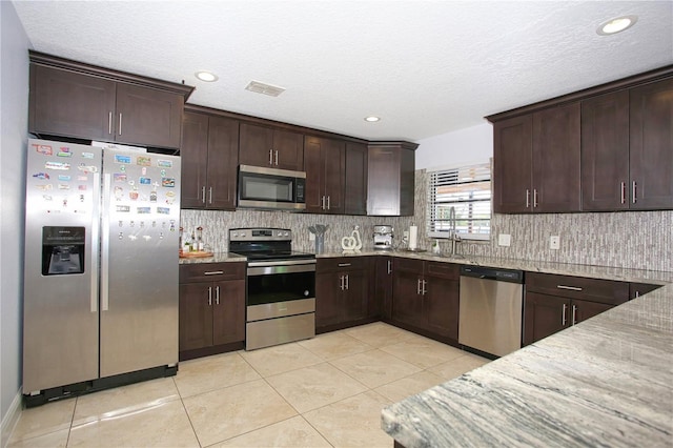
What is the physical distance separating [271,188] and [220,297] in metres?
1.30

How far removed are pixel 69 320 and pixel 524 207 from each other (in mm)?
3894

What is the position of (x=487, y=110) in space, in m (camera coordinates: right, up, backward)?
(1.52, 1.14, -3.41)

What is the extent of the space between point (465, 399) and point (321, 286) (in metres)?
3.26

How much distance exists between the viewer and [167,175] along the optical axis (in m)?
2.76

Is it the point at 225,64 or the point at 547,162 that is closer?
the point at 225,64

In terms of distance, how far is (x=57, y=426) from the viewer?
209 cm

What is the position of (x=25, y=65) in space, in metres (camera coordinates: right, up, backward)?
(-2.10, 1.07, -2.29)

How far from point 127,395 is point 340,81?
2895 mm

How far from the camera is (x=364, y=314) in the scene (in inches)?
167

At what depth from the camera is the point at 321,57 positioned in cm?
238

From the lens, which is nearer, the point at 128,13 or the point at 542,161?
the point at 128,13

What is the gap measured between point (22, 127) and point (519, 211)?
13.3 feet

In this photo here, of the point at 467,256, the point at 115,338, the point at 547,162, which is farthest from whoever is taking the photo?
the point at 467,256

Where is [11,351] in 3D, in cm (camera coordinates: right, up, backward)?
(-203, -80, -211)

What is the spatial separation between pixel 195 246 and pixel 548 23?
11.5ft

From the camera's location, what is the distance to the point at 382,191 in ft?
15.1

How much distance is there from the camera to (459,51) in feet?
7.42

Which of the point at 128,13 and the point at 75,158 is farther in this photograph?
the point at 75,158

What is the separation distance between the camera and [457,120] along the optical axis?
3.76m

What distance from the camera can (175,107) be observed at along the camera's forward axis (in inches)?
114

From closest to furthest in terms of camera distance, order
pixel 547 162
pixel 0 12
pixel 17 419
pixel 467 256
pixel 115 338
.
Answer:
1. pixel 0 12
2. pixel 17 419
3. pixel 115 338
4. pixel 547 162
5. pixel 467 256

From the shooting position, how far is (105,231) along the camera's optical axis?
2.50m
